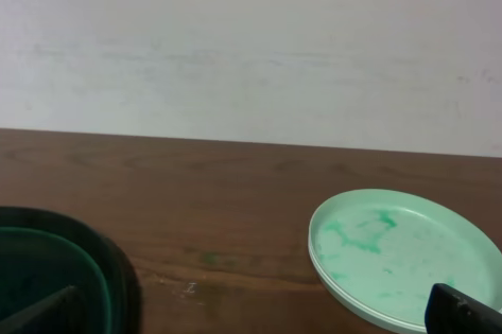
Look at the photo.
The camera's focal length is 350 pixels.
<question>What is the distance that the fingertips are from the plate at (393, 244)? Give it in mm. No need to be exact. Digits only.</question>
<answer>311</answer>
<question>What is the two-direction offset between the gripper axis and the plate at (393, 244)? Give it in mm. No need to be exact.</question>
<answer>151 to the right; 134 down</answer>
